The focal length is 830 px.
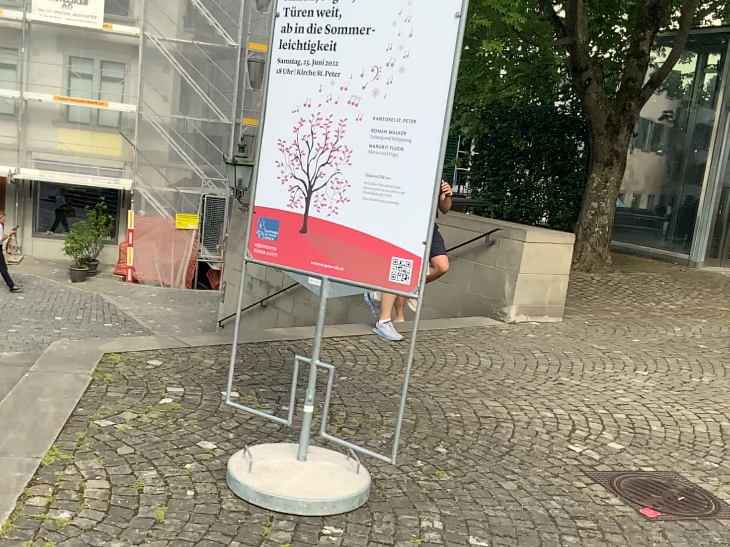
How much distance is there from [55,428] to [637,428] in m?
3.21

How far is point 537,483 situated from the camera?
3913mm

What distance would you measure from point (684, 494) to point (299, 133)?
250 centimetres

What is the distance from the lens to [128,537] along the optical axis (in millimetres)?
2856

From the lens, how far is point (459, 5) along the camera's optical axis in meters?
3.21

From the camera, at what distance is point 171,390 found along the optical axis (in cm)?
448

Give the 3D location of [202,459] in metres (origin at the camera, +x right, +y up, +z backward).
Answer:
(-0.72, -0.83, -3.63)

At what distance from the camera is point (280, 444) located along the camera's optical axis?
3.79 m

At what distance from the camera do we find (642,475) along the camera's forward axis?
4188mm

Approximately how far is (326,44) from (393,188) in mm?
696

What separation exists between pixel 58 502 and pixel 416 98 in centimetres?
205

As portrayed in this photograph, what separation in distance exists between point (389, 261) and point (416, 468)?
1094 millimetres

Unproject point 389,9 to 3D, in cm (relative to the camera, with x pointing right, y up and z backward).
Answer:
(10, 105, -334)

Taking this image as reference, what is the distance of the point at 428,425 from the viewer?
453 centimetres

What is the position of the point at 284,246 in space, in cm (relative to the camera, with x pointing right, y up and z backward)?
(-36, 12, -365)

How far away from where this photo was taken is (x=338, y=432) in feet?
13.7

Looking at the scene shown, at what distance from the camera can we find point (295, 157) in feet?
11.9
